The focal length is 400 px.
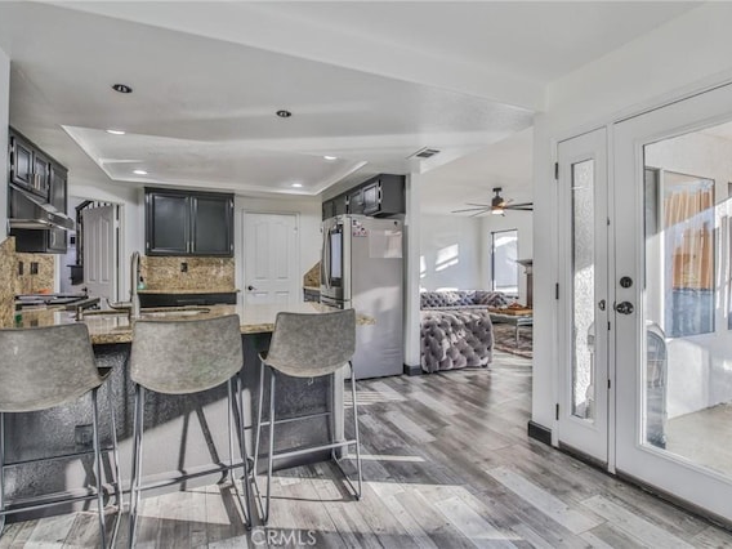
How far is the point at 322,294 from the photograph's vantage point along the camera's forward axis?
482 cm

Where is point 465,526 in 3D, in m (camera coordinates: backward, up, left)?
(-1.84, -1.17, -0.46)

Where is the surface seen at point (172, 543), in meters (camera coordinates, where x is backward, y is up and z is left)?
(-1.73, -1.18, 0.85)

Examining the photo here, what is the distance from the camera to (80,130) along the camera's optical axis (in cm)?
329

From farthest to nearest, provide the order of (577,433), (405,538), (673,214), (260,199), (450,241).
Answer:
(450,241) → (260,199) → (577,433) → (673,214) → (405,538)

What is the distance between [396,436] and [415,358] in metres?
1.66

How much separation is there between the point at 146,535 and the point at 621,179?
3.03m

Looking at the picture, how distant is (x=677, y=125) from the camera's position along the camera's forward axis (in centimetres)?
202

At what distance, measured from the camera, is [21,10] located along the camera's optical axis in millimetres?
1599

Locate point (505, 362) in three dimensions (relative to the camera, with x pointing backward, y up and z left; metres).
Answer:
(-4.96, -1.10, -1.74)

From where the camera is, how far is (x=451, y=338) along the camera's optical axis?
179 inches

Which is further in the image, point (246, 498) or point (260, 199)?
point (260, 199)

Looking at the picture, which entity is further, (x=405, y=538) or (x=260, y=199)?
(x=260, y=199)

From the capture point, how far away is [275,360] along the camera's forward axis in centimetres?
194

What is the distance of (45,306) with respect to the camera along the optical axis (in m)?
2.92

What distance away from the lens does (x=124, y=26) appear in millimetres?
1707

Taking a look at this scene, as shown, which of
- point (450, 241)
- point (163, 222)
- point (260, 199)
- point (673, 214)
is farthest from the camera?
point (450, 241)

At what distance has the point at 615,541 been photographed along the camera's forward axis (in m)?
1.74

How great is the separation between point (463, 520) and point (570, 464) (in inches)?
37.5

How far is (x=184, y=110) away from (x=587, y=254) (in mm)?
2745

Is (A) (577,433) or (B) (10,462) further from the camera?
(A) (577,433)

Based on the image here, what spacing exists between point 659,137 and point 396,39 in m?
1.49

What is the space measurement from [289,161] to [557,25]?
2817mm
